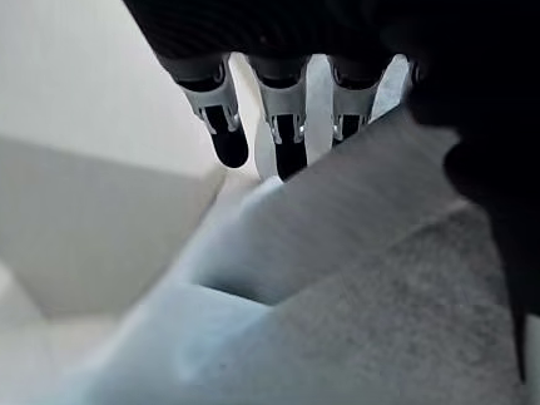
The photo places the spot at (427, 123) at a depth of 6.3 centimetres.
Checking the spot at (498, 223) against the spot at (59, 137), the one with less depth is the spot at (498, 223).
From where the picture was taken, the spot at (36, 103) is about 48.3 centimetres away.
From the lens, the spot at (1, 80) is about 46.6 centimetres away.
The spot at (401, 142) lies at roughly 11.1 centimetres from the camera.
